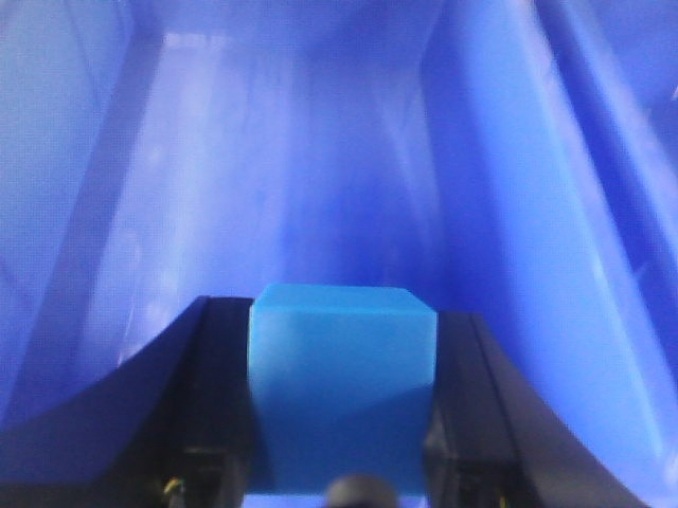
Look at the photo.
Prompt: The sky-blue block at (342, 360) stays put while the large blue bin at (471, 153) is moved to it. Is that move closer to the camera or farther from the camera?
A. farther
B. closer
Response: B

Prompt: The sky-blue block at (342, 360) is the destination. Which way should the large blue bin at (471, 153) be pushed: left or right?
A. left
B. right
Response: A

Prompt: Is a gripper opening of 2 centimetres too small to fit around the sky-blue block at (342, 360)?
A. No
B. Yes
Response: B

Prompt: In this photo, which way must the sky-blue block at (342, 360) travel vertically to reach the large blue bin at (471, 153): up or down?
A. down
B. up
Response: B

